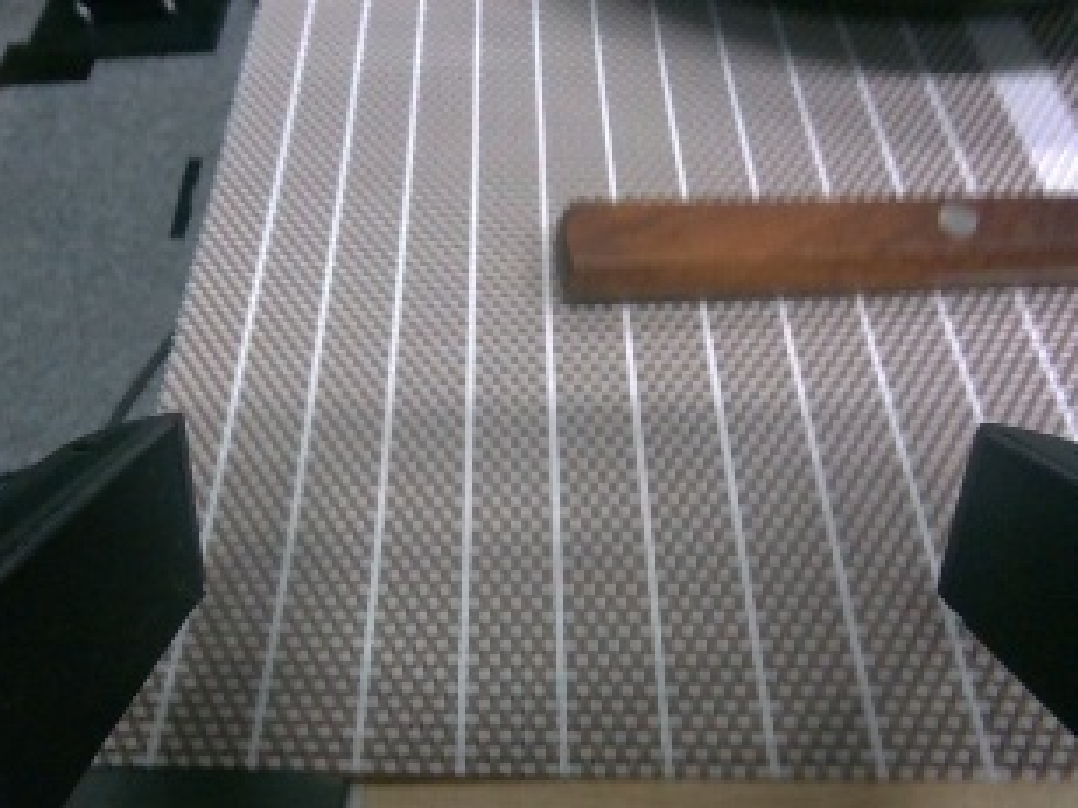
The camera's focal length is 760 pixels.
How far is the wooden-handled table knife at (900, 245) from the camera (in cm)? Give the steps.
True size ≈ 1.4 cm
Edges: (900, 200), (901, 287)
Apparent size = √((901 − 900)² + (287 − 200)²) = 87 px
Depth = focal length × true size / apparent size = 760 × 1.4 / 87 = 12.2 cm
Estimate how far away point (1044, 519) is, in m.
0.075
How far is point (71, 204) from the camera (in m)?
1.068
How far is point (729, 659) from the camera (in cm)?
9.9
